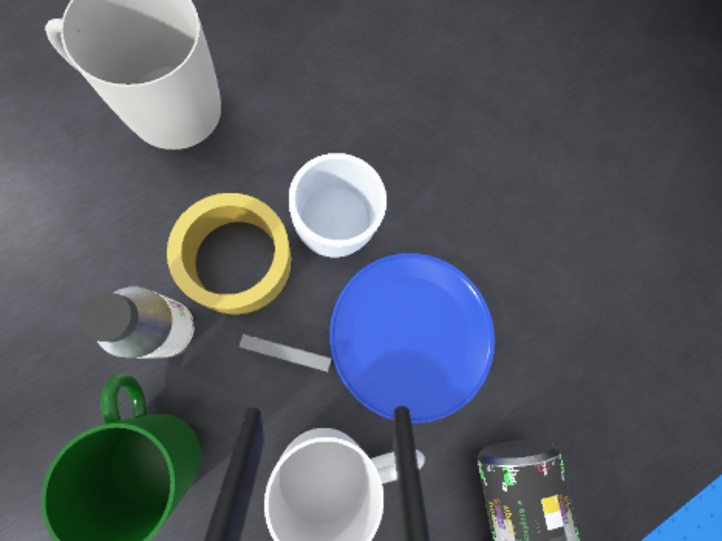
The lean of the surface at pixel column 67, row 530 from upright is 1°.
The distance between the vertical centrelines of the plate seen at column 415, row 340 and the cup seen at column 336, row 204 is 13 cm.
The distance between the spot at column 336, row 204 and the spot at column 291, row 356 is 15 cm.
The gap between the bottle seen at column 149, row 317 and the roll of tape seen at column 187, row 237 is 1 cm.
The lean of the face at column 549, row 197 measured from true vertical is 90°.
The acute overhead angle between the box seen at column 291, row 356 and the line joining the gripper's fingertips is 16°.
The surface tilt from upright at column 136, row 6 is 1°.
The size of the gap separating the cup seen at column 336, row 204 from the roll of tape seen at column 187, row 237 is 1 cm.
